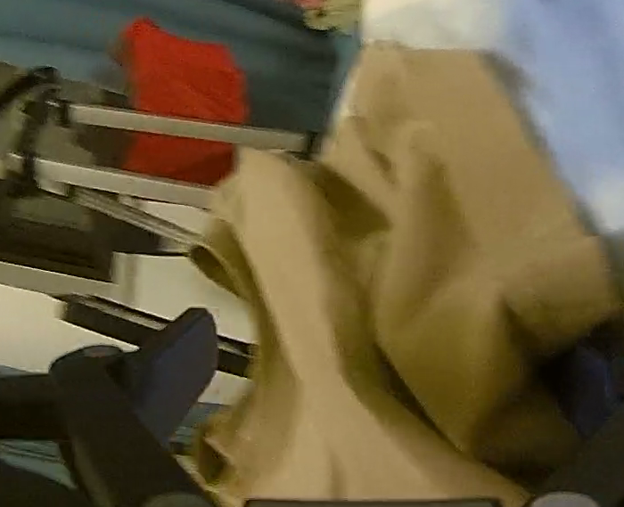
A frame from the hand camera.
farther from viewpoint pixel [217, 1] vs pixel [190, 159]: pixel [217, 1]
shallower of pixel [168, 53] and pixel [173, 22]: pixel [168, 53]
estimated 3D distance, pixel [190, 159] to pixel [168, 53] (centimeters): 18
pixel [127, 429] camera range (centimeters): 8
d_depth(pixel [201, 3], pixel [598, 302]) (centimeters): 108
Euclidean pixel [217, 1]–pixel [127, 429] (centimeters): 122
